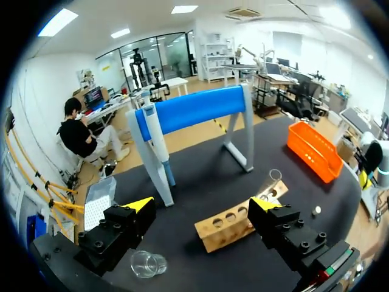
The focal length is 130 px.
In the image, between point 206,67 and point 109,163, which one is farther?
point 206,67

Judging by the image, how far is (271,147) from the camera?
0.491 meters

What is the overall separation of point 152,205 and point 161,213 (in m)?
0.291

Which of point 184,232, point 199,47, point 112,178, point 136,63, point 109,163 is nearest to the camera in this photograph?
point 184,232

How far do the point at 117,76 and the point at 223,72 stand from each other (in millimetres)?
4246

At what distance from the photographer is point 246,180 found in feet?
1.302

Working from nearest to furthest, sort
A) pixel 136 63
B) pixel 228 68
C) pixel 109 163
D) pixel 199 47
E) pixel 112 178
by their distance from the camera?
pixel 112 178 < pixel 109 163 < pixel 136 63 < pixel 228 68 < pixel 199 47

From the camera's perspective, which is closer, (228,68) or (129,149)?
(129,149)

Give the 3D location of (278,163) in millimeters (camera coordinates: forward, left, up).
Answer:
(427, -291, -44)

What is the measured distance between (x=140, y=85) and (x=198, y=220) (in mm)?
3009

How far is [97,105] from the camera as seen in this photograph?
4.303 feet

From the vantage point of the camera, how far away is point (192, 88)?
3680 mm

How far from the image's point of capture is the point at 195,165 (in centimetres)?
46.6

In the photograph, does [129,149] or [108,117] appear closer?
[129,149]

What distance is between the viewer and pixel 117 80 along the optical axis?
3.872 m

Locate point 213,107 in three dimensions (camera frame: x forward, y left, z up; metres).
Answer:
(0.284, -0.030, 0.105)

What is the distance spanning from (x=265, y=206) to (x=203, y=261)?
0.282m

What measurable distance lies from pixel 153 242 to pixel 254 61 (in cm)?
300.1

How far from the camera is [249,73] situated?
149.18 inches

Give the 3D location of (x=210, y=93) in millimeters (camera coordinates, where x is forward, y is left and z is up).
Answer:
(270, -21, 131)

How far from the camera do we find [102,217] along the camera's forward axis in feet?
0.858

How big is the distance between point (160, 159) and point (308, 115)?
2.007 meters

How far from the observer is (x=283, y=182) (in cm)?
36.9
